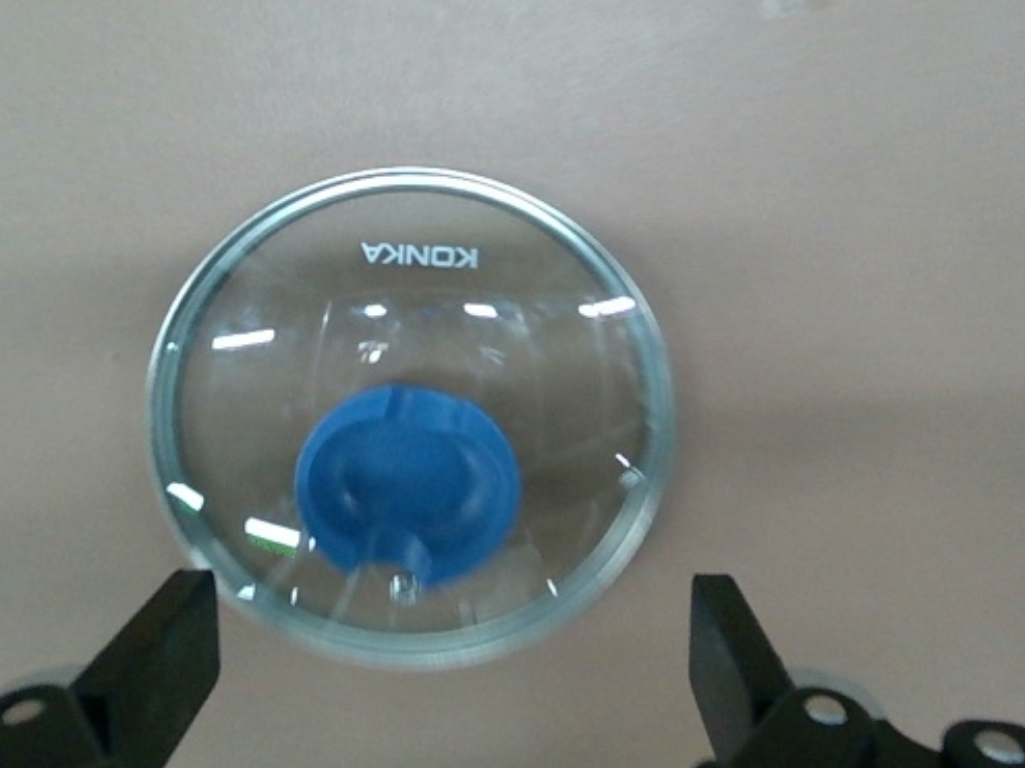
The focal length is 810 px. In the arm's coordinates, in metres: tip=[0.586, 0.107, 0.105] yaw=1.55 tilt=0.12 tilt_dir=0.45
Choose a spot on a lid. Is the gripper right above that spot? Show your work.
Lid: pixel (411, 395)
Where the gripper would land: (460, 421)
Offset right in the picture ≈ -0.016 m
Offset up in the picture ≈ 0.008 m
Picture right, in the arm's axes = (cos(yaw), sin(yaw)) = (cos(1.55), sin(1.55)) = (0.021, 1.000)
Picture up, in the arm's axes = (-sin(yaw), cos(yaw)) = (-1.000, 0.021)
Move = offset right × picture right + offset up × picture up = -0.016 × (0.021, 1.000) + 0.008 × (-1.000, 0.021) = (-0.008, -0.016) m
Goal = tip + move = (0.586, 0.107) + (-0.008, -0.016) = (0.578, 0.091) m
Distance to move = √((-0.008)² + (-0.016)²) = 0.018 m
Lined up (within 0.02 m)? 0.018 < 0.02, so yes
